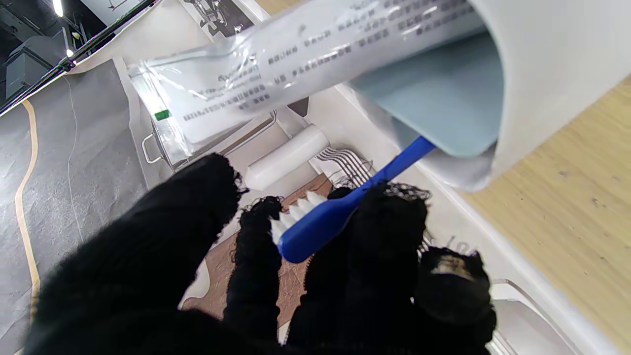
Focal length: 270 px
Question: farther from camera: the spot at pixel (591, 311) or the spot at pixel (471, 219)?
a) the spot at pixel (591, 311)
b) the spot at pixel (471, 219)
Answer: b) the spot at pixel (471, 219)

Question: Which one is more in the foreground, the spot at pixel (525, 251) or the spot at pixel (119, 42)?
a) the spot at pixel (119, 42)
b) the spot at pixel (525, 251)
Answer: b) the spot at pixel (525, 251)

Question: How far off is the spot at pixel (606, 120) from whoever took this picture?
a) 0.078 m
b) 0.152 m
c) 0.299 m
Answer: b) 0.152 m

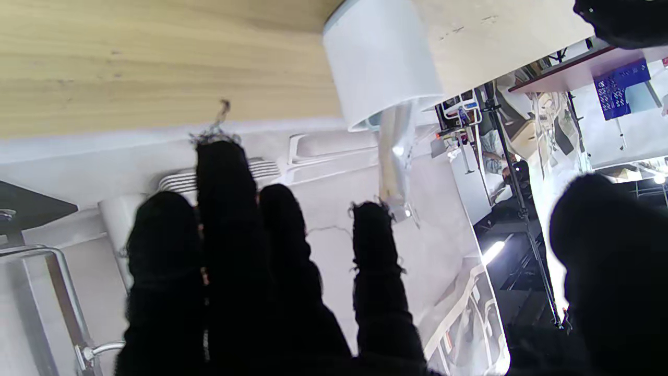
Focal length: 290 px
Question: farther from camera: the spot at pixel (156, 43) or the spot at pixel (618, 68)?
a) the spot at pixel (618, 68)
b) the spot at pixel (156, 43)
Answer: a) the spot at pixel (618, 68)

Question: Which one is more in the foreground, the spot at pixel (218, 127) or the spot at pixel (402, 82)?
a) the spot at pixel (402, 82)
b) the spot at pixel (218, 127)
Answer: a) the spot at pixel (402, 82)

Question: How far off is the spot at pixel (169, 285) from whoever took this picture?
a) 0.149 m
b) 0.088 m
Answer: b) 0.088 m

